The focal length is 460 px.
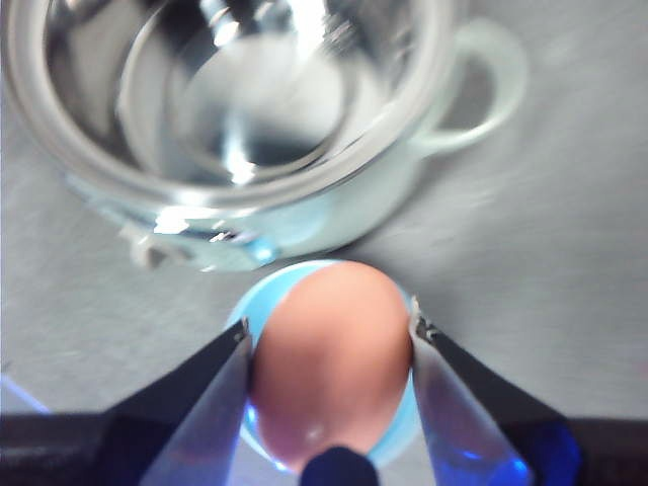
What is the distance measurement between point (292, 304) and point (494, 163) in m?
0.27

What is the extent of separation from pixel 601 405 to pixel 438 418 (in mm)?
259

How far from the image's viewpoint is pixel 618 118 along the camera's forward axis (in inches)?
13.76

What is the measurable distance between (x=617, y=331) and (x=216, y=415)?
30.9 centimetres

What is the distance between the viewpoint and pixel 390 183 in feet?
0.82

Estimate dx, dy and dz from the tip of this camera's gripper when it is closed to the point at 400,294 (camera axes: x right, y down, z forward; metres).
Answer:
(0.020, -0.010, 0.001)

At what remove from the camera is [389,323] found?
12.2 centimetres

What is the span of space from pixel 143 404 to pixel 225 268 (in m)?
0.20

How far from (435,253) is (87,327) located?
0.26m

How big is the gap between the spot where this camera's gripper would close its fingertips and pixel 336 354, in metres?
0.02

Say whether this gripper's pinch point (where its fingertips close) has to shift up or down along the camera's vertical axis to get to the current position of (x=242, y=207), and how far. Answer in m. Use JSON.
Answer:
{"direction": "up", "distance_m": 0.042}

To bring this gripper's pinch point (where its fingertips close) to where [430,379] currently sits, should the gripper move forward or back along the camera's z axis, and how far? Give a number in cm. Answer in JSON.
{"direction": "back", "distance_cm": 2.1}

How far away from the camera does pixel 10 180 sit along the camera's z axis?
0.36 m

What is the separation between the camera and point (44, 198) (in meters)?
0.36

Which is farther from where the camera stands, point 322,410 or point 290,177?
point 290,177

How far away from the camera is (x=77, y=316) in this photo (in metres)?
0.34

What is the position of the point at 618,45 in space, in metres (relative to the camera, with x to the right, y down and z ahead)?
(0.227, -0.157, 0.364)

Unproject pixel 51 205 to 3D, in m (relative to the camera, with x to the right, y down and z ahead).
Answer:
(-0.218, -0.029, 0.356)

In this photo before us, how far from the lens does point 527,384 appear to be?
1.020ft

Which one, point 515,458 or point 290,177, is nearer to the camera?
point 515,458

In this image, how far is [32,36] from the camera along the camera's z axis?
240 mm

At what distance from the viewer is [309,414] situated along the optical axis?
0.354ft

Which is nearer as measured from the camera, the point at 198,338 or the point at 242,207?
the point at 242,207

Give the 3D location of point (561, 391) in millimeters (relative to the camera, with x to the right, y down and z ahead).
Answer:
(154, 101, 309)

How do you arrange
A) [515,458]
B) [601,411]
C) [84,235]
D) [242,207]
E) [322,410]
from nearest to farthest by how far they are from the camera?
[515,458], [322,410], [242,207], [601,411], [84,235]

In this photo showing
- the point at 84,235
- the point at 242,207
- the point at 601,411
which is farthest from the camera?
the point at 84,235

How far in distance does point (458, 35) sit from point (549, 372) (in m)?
0.23
